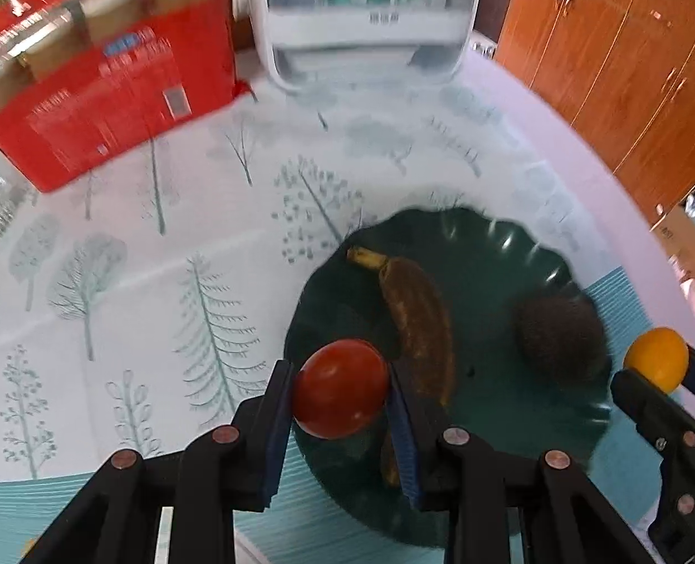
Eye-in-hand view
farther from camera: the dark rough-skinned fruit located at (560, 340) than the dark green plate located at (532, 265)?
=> No.
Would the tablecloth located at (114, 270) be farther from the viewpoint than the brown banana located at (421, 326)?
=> Yes.
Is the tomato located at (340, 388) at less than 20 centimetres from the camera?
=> Yes.
